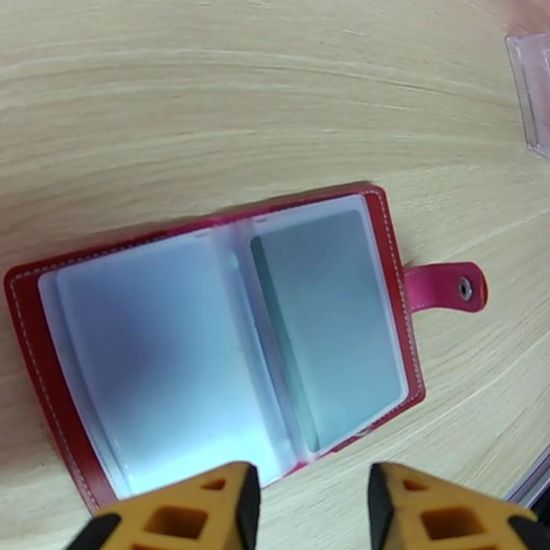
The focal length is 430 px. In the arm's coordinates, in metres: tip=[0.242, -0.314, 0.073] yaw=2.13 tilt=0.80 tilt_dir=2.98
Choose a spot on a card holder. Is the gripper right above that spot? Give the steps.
Card holder: at (208, 343)
Spot straight below the gripper: (221, 423)
Offset right in the picture ≈ -0.004 m
Offset up in the picture ≈ 0.027 m
Picture right, in the arm's axes = (cos(yaw), sin(yaw)) = (cos(2.13), sin(2.13)) = (-0.531, 0.848)
Picture up, in the arm's axes = (-sin(yaw), cos(yaw)) = (-0.848, -0.531)
Move = offset right * picture right + offset up * picture up = -0.004 * (-0.531, 0.848) + 0.027 * (-0.848, -0.531) = (-0.021, -0.018) m
New position = tip + move = (0.242, -0.314) + (-0.021, -0.018) = (0.221, -0.332) m
Distance to move = sqrt((-0.021)^2 + (-0.018)^2) = 0.028 m
Lined up (within 0.02 m)? 0.028 >= 0.02, so no
